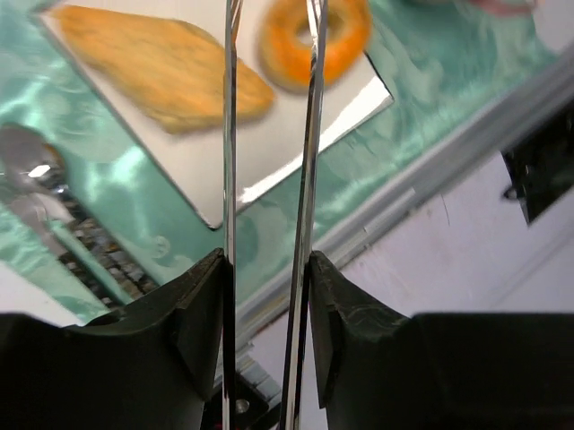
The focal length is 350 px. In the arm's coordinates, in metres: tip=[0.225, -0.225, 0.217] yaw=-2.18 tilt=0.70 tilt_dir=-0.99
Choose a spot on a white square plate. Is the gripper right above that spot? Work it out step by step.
White square plate: at (270, 142)
Where the gripper would land: (216, 190)
Gap right in the picture ≈ 0.052 m
Gap up in the picture ≈ 0.041 m
Picture right, in the arm's axes = (cos(yaw), sin(yaw)) = (cos(-2.18), sin(-2.18)) = (-0.572, -0.820)
Picture up, in the arm's axes = (-sin(yaw), cos(yaw)) = (0.820, -0.572)
Move = gap right × picture right + gap up × picture up = 0.052 × (-0.572, -0.820) + 0.041 × (0.820, -0.572) = (0.004, -0.066) m
New position = tip + move = (0.225, -0.225) + (0.004, -0.066) = (0.229, -0.291) m
Length of the move = √(0.004² + (-0.066)²) = 0.066 m
Lined up (within 0.02 m)? 0.066 ≥ 0.02, so no
